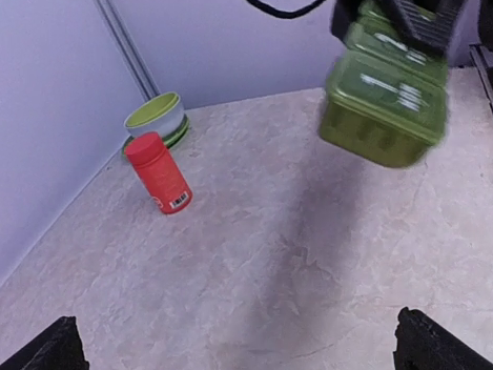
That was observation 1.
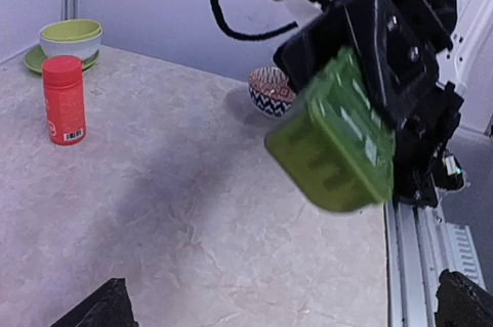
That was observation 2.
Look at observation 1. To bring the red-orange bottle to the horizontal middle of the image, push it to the right.
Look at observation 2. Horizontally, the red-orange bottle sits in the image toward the left.
